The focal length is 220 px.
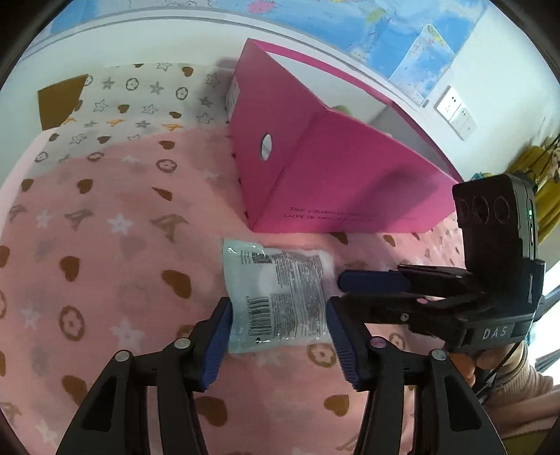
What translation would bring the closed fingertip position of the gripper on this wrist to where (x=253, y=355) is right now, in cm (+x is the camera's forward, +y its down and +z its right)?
(-2.1, 2.7, -1.5)

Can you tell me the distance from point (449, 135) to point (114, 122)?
2.464 ft

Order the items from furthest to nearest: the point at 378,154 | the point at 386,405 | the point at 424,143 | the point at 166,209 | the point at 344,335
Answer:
the point at 424,143 → the point at 166,209 → the point at 378,154 → the point at 344,335 → the point at 386,405

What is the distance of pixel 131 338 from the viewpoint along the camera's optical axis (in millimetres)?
87

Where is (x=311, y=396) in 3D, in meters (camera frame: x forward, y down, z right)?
(0.106, 0.091, 0.019)

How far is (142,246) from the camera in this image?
0.383 ft

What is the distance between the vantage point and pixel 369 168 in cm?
11.9

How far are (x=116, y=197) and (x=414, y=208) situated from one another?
0.268 m

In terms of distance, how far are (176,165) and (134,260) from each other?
0.095 m

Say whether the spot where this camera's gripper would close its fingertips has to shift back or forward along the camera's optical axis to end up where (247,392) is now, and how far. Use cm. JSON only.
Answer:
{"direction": "back", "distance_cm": 3.4}

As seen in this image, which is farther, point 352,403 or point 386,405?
point 352,403

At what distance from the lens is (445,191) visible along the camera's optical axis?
0.559 feet

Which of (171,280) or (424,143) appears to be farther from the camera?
(424,143)

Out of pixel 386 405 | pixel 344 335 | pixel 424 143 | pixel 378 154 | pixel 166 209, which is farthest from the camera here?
pixel 424 143

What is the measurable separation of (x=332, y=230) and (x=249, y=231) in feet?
0.245

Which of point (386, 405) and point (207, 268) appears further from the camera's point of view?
point (207, 268)

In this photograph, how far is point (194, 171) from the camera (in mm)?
167

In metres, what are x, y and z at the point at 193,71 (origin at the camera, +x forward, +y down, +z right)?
(0.203, -0.234, -0.117)

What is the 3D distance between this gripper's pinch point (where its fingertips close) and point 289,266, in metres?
0.027

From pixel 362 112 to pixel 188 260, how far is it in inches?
14.79

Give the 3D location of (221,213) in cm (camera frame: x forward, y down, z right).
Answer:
(15.4, -2.3, -4.3)

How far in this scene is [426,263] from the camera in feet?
0.772

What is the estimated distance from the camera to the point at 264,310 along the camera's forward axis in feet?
0.401

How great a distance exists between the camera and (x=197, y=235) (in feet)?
0.450

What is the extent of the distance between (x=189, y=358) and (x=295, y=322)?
7.2 centimetres

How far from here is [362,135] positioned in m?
0.094

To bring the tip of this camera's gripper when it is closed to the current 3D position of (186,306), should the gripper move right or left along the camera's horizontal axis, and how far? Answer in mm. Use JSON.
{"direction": "left", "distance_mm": 53}
